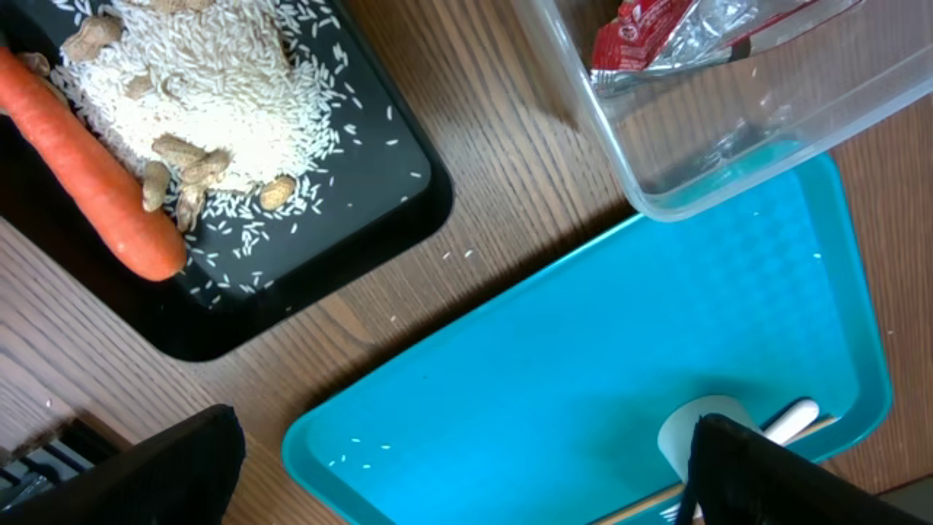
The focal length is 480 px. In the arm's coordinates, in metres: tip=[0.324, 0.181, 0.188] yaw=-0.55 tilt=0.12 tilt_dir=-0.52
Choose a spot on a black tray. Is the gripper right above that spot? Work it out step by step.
Black tray: pixel (387, 206)
Going straight down, the gripper lands at: (424, 173)
Offset right in the picture ≈ -0.022 m
Offset up in the picture ≈ -0.019 m
Picture right, in the arm's axes = (cos(yaw), sin(yaw)) = (cos(-0.55), sin(-0.55)) = (0.853, -0.523)
Picture up, in the arm's axes = (-sin(yaw), cos(yaw)) = (0.523, 0.853)
Move = offset right * picture right + offset up * picture up = -0.022 * (0.853, -0.523) + (-0.019) * (0.523, 0.853) = (-0.029, -0.005) m
Target = tip + move = (0.324, 0.181) + (-0.029, -0.005) = (0.295, 0.176) m
Length of the move = sqrt((-0.029)^2 + (-0.005)^2) = 0.029 m
Lined up (within 0.02 m)? 0.029 >= 0.02, so no
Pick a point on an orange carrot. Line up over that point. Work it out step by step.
Orange carrot: pixel (140, 235)
Going straight down, the gripper lands at: (424, 173)
Offset right in the picture ≈ -0.146 m
Offset up in the picture ≈ -0.022 m
Picture right, in the arm's axes = (cos(yaw), sin(yaw)) = (cos(-0.55), sin(-0.55)) = (0.853, -0.523)
Picture up, in the arm's axes = (-sin(yaw), cos(yaw)) = (0.523, 0.853)
Move = offset right * picture right + offset up * picture up = -0.146 * (0.853, -0.523) + (-0.022) * (0.523, 0.853) = (-0.136, 0.058) m
Target = tip + move = (0.324, 0.181) + (-0.136, 0.058) = (0.188, 0.239) m
Length of the move = sqrt((-0.136)^2 + 0.058^2) = 0.148 m
Lined up already (within 0.02 m)? 0.148 >= 0.02, so no
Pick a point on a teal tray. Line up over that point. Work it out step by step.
Teal tray: pixel (493, 430)
Going straight down, the gripper lands at: (424, 173)
Offset right in the picture ≈ 0.048 m
Offset up in the picture ≈ -0.204 m
Picture right, in the arm's axes = (cos(yaw), sin(yaw)) = (cos(-0.55), sin(-0.55)) = (0.853, -0.523)
Picture up, in the arm's axes = (-sin(yaw), cos(yaw)) = (0.523, 0.853)
Move = offset right * picture right + offset up * picture up = 0.048 * (0.853, -0.523) + (-0.204) * (0.523, 0.853) = (-0.066, -0.199) m
Target = tip + move = (0.324, 0.181) + (-0.066, -0.199) = (0.258, -0.018) m
Length of the move = sqrt((-0.066)^2 + (-0.199)^2) = 0.210 m
Lined up already (within 0.02 m)? 0.210 >= 0.02, so no
